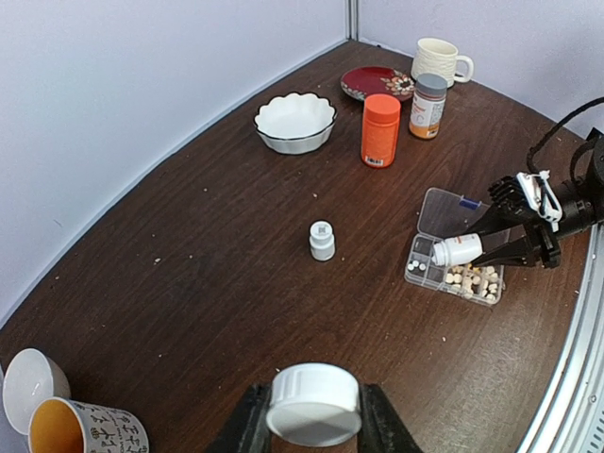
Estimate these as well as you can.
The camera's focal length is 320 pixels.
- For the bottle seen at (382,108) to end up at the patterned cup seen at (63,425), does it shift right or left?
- left
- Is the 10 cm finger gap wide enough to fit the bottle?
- yes
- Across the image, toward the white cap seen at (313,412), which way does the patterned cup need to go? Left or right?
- right
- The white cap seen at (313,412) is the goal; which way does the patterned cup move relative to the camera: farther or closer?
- closer
